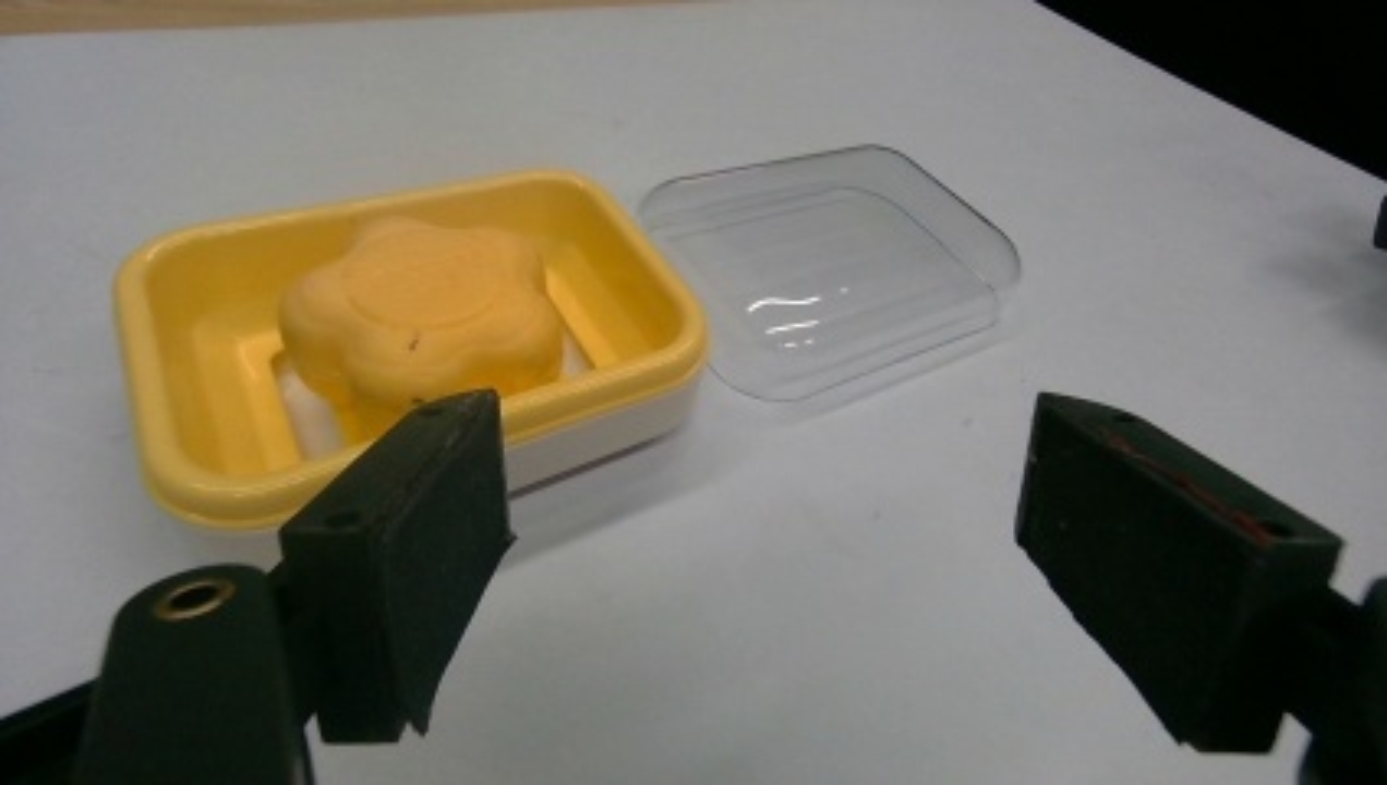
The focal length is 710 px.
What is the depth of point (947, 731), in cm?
16.3
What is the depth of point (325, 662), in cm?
6.5
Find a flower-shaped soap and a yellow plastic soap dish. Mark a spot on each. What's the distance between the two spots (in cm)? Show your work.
Flower-shaped soap: pixel (420, 318), depth ≈ 15.7 cm
Yellow plastic soap dish: pixel (253, 433), depth ≈ 17.4 cm
Offset in the image plane ≈ 5.5 cm
Depth offset = 17.4 - 15.7 = 1.7 cm
Total distance = √(offset in the image plane² + depth offset²) = √(5.5² + 1.7²) = 5.8 cm
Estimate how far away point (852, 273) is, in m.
0.274
